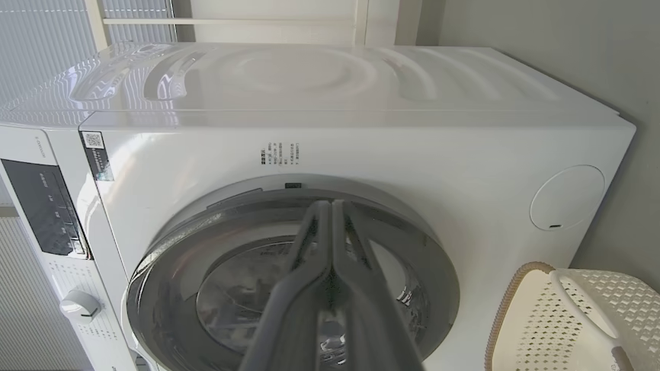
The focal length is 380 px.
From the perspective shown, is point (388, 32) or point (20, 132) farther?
point (388, 32)

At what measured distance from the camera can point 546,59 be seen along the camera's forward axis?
62.3cm

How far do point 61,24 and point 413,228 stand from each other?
3.836ft

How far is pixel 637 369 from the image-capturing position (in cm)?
34.3

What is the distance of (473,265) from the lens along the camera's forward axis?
21.77 inches

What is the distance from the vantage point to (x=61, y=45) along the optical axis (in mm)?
1035

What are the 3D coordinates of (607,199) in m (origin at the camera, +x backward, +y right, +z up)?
(-0.522, 0.383, -0.019)

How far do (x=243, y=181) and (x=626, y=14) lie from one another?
0.53 m

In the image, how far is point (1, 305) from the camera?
5.132 ft

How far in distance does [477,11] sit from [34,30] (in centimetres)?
122.8

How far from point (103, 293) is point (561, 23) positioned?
80.5 centimetres

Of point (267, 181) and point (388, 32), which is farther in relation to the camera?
point (388, 32)

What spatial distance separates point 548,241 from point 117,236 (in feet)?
1.91

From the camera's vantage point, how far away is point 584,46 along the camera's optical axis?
53.5 cm

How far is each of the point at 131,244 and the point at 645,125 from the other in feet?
2.17

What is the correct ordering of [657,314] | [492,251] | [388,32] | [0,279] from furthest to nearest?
[0,279]
[388,32]
[492,251]
[657,314]

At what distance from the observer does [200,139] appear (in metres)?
0.41

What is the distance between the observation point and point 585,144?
1.476 ft

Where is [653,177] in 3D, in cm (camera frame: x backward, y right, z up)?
(-45.0, 39.0, 0.9)

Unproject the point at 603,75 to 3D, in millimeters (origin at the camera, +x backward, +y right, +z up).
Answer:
(-504, 378, 152)

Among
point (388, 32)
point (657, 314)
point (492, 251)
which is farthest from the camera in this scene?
point (388, 32)

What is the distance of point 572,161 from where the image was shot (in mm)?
466

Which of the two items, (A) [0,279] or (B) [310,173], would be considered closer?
(B) [310,173]
